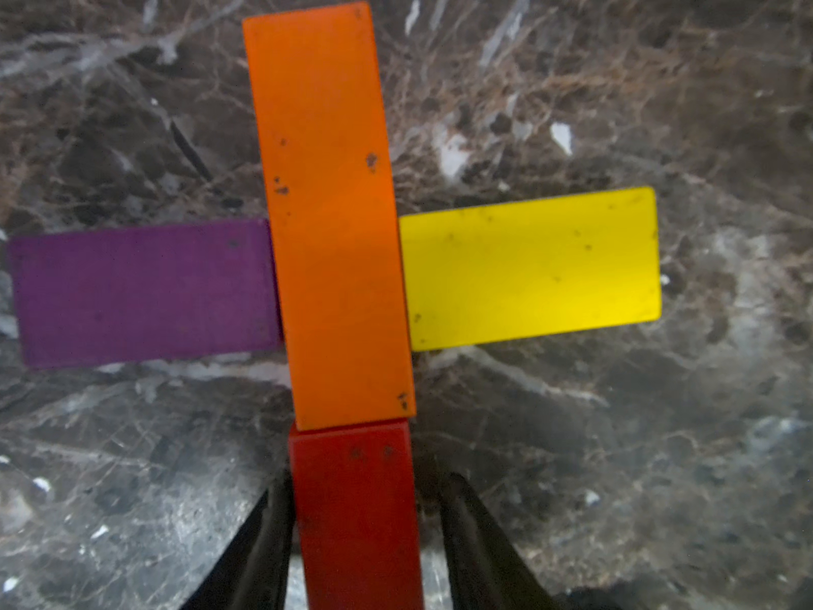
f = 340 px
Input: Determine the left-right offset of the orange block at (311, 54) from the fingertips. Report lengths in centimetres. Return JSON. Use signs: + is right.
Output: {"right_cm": -1.1}
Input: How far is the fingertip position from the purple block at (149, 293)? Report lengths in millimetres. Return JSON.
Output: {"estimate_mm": 72}
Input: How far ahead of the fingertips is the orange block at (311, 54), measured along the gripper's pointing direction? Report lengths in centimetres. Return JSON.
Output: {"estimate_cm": 2.7}
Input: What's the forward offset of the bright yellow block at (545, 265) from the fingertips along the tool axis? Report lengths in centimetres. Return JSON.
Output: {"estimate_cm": 1.2}
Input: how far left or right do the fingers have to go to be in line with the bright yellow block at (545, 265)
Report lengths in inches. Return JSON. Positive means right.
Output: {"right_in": 1.7}
